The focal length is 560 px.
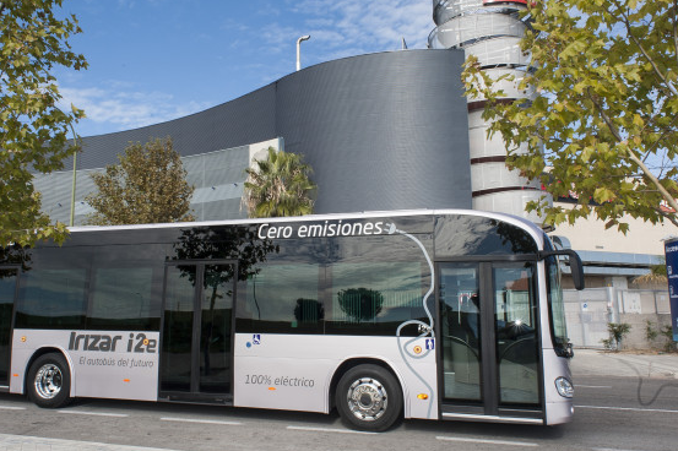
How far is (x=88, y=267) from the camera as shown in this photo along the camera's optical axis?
10239 mm

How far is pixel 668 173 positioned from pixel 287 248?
221 inches

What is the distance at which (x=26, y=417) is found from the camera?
31.3 ft

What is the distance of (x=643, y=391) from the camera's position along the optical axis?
502 inches

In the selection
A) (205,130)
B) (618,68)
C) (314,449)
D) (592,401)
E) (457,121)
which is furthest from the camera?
(205,130)

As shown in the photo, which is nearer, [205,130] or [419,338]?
[419,338]

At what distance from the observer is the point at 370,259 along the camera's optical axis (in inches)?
344

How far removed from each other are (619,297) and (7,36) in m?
22.6

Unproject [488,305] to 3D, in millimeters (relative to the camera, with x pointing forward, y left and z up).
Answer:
(8147, -2169, -1170)

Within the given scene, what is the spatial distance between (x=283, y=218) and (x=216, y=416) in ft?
12.1

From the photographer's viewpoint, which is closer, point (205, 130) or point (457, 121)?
point (457, 121)

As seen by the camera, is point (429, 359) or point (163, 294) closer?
point (429, 359)

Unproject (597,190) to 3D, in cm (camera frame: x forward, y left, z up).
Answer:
(523, -239, 32)

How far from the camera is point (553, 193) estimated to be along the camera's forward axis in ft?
18.3

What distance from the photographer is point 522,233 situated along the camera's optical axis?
8242 mm

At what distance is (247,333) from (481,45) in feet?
113

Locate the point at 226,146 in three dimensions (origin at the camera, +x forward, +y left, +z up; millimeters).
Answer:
(39958, 8155, 5692)

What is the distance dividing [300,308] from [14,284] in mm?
6038

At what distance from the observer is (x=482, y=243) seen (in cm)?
836

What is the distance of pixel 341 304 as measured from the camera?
8743 mm

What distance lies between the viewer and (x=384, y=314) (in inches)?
335

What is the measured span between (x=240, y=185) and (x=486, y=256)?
30.5 m

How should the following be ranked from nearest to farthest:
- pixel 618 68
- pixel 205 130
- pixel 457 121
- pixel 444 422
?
1. pixel 618 68
2. pixel 444 422
3. pixel 457 121
4. pixel 205 130
